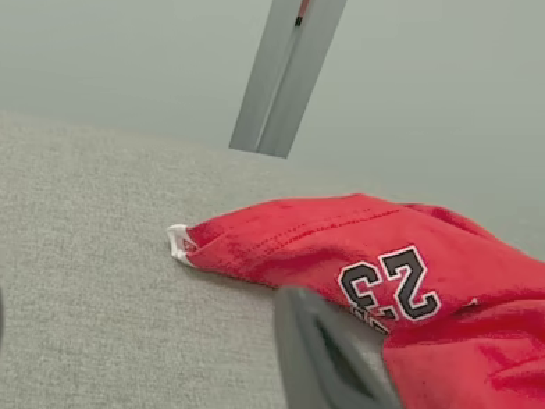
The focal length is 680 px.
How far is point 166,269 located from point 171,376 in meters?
0.072

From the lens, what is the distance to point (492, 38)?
0.839 meters

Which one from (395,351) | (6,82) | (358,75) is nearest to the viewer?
(395,351)

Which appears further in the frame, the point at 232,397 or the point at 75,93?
the point at 75,93

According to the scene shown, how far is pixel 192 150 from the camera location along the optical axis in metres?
0.476

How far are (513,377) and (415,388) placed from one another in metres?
0.035

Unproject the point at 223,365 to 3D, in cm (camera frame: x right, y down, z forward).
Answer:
(-2.0, 6.6, 27.6)

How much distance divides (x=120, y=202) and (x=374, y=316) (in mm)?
146

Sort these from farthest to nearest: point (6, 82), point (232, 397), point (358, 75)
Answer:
1. point (358, 75)
2. point (6, 82)
3. point (232, 397)

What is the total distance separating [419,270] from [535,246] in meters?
0.211

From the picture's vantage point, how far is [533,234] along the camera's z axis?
1.673 ft

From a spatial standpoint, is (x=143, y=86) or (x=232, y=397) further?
(x=143, y=86)

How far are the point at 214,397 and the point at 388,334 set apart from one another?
0.313ft

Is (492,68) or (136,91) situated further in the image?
(492,68)

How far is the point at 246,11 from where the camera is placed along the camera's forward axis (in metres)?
0.760

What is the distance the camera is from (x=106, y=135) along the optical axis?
0.456 m

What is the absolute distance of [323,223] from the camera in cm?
31.7

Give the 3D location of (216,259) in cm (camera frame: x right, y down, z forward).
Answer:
(-2.6, 2.5, 32.0)

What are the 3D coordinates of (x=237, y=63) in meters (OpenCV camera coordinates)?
(-0.042, -0.157, 0.785)

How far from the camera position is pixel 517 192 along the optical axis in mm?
945

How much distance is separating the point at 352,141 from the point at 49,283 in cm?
61.9

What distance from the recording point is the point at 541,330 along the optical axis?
0.960 feet

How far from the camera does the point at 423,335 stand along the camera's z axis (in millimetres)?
308
